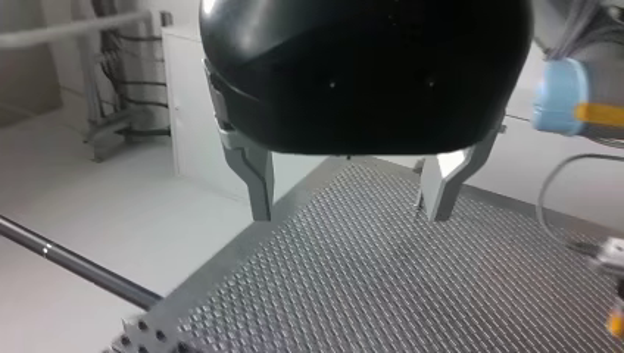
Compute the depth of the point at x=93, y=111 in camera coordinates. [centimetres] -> It's roughly 217.4 centimetres from the lens.
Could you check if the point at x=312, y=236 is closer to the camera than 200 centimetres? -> Yes
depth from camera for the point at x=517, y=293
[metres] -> The point at x=517, y=293 sits about 0.731 metres away.
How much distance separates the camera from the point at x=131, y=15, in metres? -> The depth is 2.037 metres.
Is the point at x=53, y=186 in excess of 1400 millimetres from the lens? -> Yes
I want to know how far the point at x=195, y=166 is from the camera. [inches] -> Depth: 83.3 inches.
